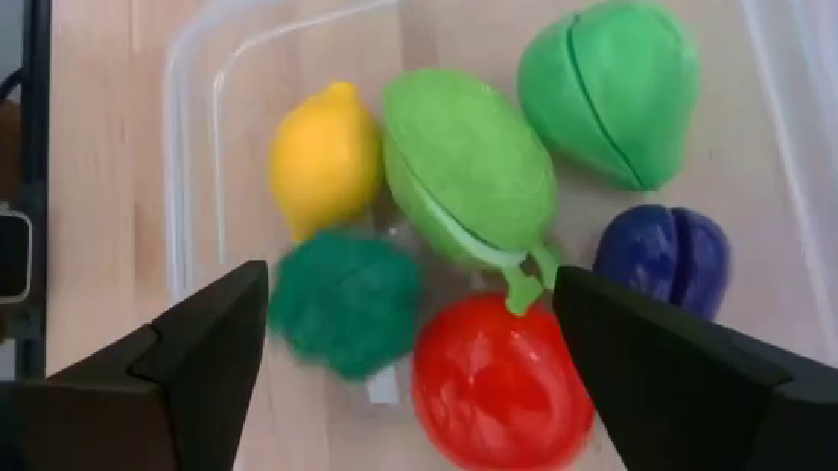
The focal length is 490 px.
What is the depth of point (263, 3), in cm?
22.9
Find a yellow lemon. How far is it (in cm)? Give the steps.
Position in the image: (323, 157)
Endpoints: (297, 105), (351, 217)
Apparent span = √((351 − 297)² + (217 − 105)²) = 124 px
Real span ≈ 4.3 cm
Distance from the camera = focal length × real span / apparent span = 490 × 4.3 / 124 = 17.0 cm
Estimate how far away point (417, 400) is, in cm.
14.1
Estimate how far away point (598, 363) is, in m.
0.091
